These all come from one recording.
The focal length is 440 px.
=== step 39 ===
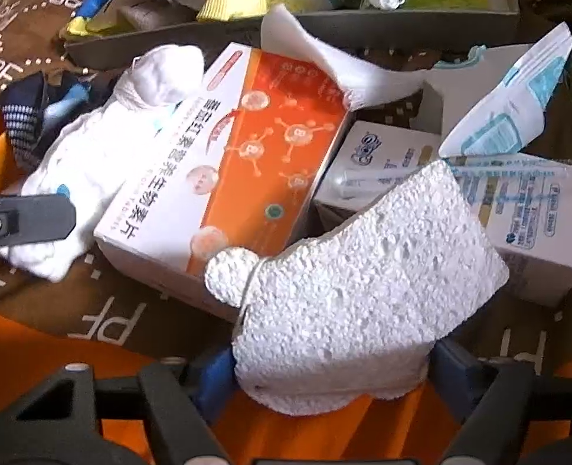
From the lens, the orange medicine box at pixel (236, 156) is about 7.2 in away.
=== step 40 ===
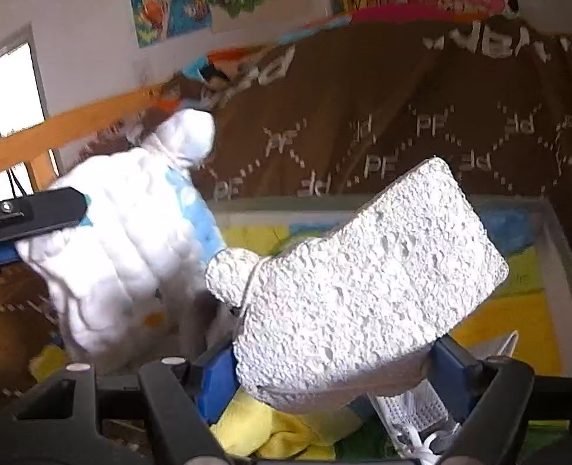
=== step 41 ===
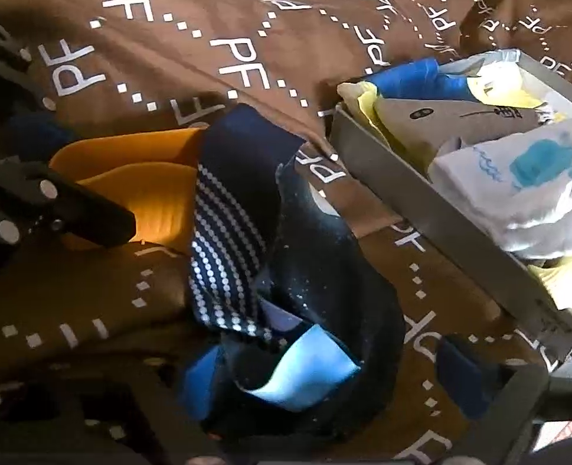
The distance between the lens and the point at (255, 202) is 6.1 in.
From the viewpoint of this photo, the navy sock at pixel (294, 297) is 5.6 in away.
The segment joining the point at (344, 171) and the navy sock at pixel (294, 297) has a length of 5.1 in.
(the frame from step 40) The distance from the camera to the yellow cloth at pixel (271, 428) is 8.5 in.
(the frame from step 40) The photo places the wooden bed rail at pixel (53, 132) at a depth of 25.8 in.
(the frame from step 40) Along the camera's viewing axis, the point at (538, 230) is 12.4 in out.
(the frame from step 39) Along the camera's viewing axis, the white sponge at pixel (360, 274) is 4.9 in out.
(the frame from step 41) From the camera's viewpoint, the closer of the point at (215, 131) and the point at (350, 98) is the point at (215, 131).
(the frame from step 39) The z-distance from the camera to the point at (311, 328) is 4.7 in.
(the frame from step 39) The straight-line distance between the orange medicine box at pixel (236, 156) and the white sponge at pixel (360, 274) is 3.4 in.
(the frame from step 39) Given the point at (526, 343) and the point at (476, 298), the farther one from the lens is the point at (526, 343).
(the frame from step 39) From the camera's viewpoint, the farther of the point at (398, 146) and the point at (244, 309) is the point at (398, 146).
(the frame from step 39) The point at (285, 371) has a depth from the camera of 4.7 in.
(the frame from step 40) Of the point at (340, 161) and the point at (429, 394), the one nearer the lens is the point at (429, 394).
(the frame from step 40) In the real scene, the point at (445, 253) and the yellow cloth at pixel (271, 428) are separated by 5.7 in, point to point.
